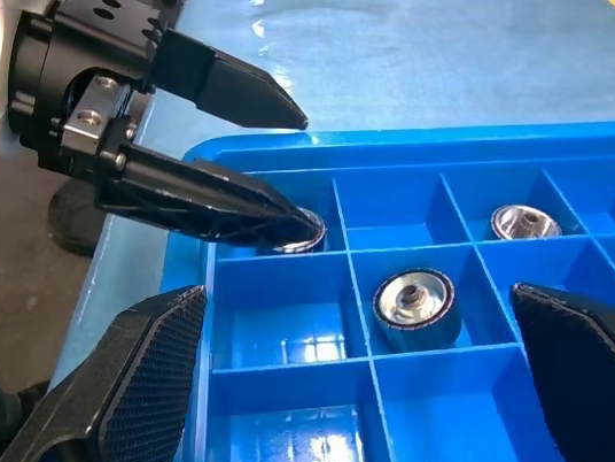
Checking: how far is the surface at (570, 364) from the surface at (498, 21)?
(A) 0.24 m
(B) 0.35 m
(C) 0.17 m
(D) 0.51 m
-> D
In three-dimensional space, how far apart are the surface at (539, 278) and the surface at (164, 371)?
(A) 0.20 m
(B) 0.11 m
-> A
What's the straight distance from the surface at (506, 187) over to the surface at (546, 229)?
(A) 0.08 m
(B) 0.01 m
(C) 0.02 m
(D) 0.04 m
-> D
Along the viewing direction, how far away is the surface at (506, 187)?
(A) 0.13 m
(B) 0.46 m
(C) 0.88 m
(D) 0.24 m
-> D
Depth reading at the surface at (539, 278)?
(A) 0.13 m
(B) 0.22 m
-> B
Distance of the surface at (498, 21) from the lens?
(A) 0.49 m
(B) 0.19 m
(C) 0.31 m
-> A
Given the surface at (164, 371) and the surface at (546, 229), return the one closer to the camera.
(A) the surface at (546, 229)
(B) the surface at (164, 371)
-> B
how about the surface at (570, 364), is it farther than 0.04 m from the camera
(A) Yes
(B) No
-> A
